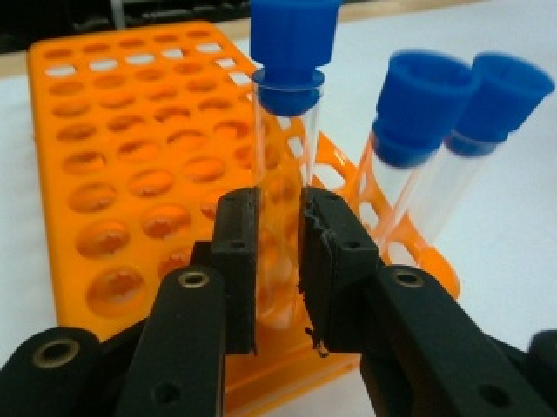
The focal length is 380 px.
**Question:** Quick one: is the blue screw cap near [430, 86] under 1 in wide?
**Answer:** yes

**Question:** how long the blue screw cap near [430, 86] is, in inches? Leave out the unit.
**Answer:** 1

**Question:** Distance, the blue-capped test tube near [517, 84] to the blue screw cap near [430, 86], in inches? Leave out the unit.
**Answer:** 1

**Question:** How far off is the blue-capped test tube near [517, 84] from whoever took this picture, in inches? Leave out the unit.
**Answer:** 3

